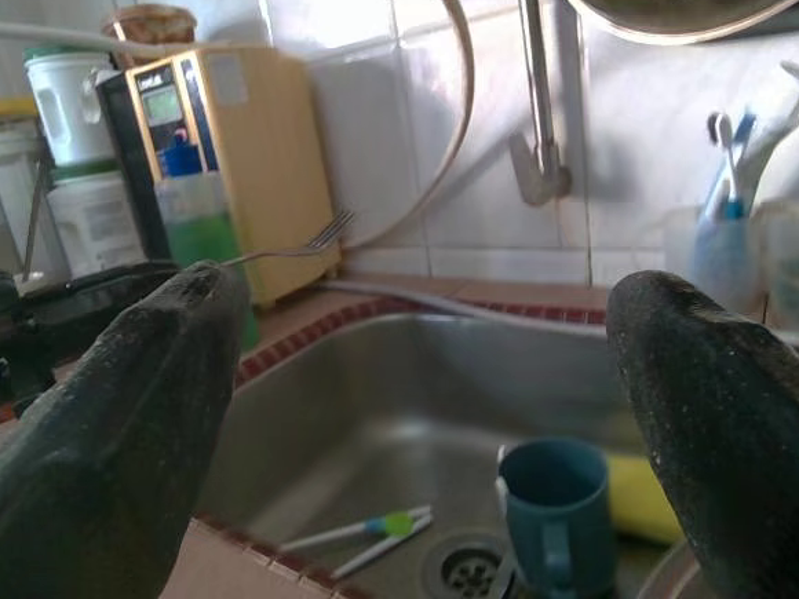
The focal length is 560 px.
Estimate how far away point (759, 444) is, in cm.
6.2
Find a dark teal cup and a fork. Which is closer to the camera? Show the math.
Dark teal cup: at (555, 478), depth ~ 42.3 cm
Fork: at (335, 227), depth ~ 70.5 cm
Comparison: 42.3 < 70.5
Closer to the camera: dark teal cup
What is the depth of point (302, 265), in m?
0.643
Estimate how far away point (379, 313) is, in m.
0.604
